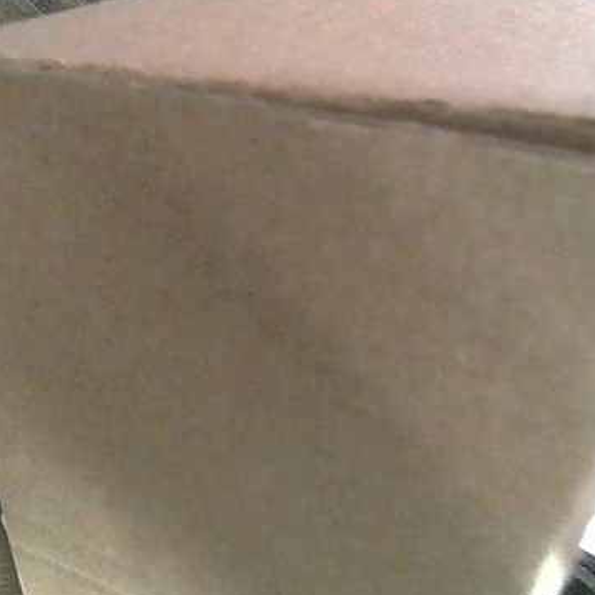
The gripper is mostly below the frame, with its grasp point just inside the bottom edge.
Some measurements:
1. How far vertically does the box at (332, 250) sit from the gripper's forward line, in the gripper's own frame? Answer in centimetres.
5.6 centimeters up
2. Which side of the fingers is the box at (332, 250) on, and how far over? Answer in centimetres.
0.9 centimeters right
